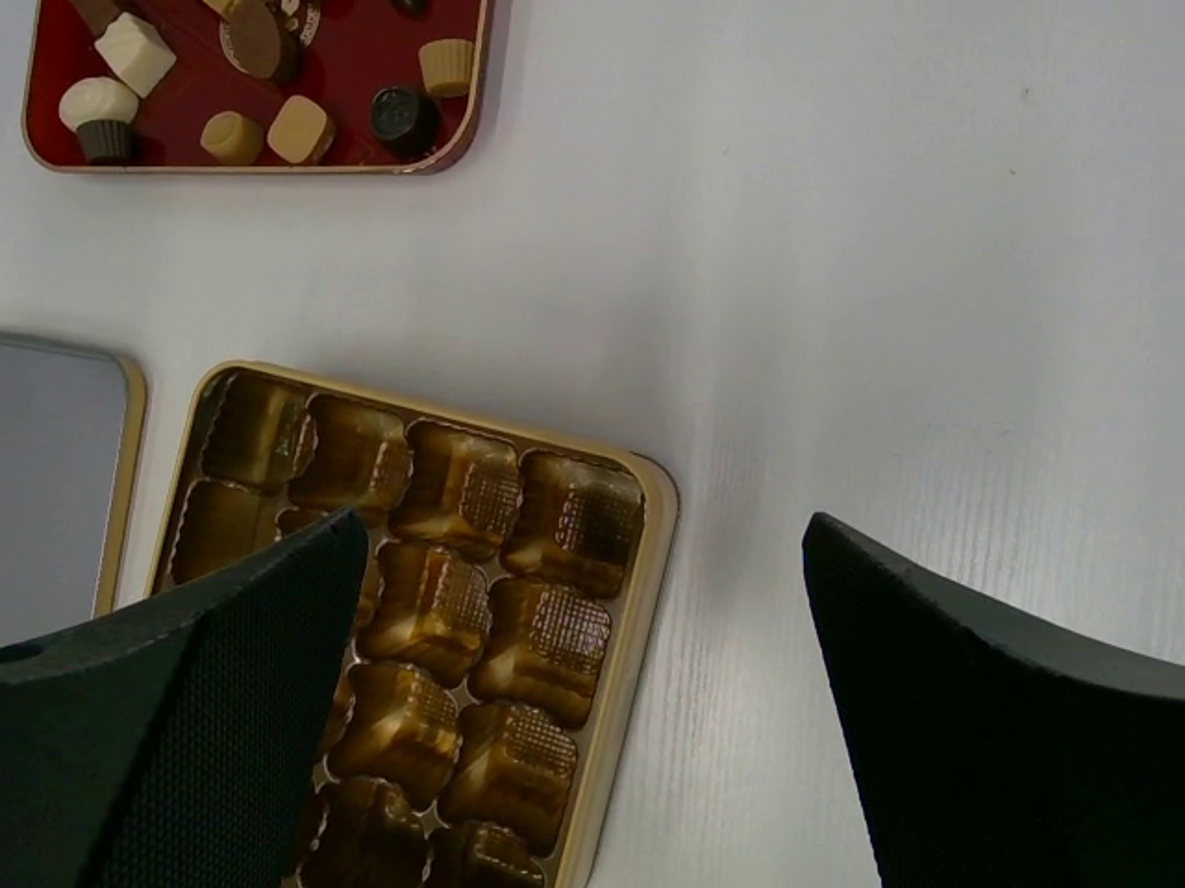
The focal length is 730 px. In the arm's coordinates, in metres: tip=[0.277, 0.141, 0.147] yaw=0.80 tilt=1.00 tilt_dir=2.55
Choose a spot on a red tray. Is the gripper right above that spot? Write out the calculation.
Red tray: at (360, 45)
Where the gripper would land: (653, 526)
Error right in the picture ≈ -0.140 m
Error up in the picture ≈ 0.212 m
Picture right, in the arm's axes = (cos(yaw), sin(yaw)) = (cos(0.80), sin(0.80)) = (0.697, 0.717)
Picture up, in the arm's axes = (-sin(yaw), cos(yaw)) = (-0.717, 0.697)
Move = error right * picture right + error up * picture up = -0.140 * (0.697, 0.717) + 0.212 * (-0.717, 0.697) = (-0.250, 0.047) m
Goal = tip + move = (0.277, 0.141) + (-0.250, 0.047) = (0.027, 0.188) m
Distance to move = sqrt((-0.250)^2 + 0.047^2) = 0.254 m
Lined up (within 0.02 m)? 0.254 >= 0.02, so no
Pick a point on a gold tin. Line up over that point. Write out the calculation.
Gold tin: at (474, 731)
Where the gripper would land: (653, 526)
Error right in the picture ≈ -0.071 m
Error up in the picture ≈ -0.075 m
Picture right, in the arm's axes = (cos(yaw), sin(yaw)) = (cos(0.80), sin(0.80)) = (0.697, 0.717)
Picture up, in the arm's axes = (-sin(yaw), cos(yaw)) = (-0.717, 0.697)
Move = error right * picture right + error up * picture up = -0.071 * (0.697, 0.717) + (-0.075) * (-0.717, 0.697) = (0.004, -0.103) m
Goal = tip + move = (0.277, 0.141) + (0.004, -0.103) = (0.281, 0.038) m
Distance to move = sqrt(0.004^2 + (-0.103)^2) = 0.103 m
Already lined up (within 0.02 m)? 0.103 >= 0.02, so no
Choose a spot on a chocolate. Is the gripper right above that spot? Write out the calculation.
Chocolate: at (404, 119)
Where the gripper would land: (653, 526)
Error right in the picture ≈ -0.109 m
Error up in the picture ≈ 0.166 m
Picture right, in the arm's axes = (cos(yaw), sin(yaw)) = (cos(0.80), sin(0.80)) = (0.697, 0.717)
Picture up, in the arm's axes = (-sin(yaw), cos(yaw)) = (-0.717, 0.697)
Move = error right * picture right + error up * picture up = -0.109 * (0.697, 0.717) + 0.166 * (-0.717, 0.697) = (-0.195, 0.038) m
Goal = tip + move = (0.277, 0.141) + (-0.195, 0.038) = (0.082, 0.179) m
Distance to move = sqrt((-0.195)^2 + 0.038^2) = 0.199 m
Lined up (within 0.02 m)? 0.199 >= 0.02, so no
